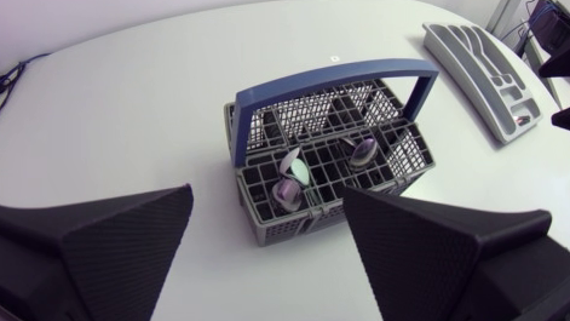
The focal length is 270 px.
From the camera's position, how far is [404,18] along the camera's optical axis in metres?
0.675

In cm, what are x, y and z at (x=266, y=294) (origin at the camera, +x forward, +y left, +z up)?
(31.8, 2.0, -17.1)

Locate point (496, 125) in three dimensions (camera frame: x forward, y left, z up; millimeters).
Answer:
(456, -455, 56)

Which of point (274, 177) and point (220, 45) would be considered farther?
point (220, 45)

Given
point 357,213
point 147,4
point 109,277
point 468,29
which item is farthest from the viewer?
point 468,29

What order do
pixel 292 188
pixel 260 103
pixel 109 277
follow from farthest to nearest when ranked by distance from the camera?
pixel 292 188
pixel 260 103
pixel 109 277

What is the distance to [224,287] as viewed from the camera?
1.040 ft

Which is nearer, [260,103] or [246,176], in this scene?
[260,103]

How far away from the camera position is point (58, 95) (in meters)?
0.431

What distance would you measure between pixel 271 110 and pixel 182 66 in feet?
0.971

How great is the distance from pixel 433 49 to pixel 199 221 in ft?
2.125

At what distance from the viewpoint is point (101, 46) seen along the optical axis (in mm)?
511

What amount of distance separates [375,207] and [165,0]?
691mm

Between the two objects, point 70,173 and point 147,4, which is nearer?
point 70,173

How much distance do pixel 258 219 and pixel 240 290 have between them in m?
0.136

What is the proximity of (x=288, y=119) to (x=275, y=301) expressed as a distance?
225 mm

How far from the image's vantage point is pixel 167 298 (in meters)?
0.298

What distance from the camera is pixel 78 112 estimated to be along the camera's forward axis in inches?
16.41

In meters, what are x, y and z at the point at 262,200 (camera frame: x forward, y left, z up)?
(0.259, 0.021, -0.038)

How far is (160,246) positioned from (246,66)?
0.480 m

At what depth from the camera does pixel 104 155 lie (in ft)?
1.256

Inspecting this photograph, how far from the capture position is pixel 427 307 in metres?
0.057

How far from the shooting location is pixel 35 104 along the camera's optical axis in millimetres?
412
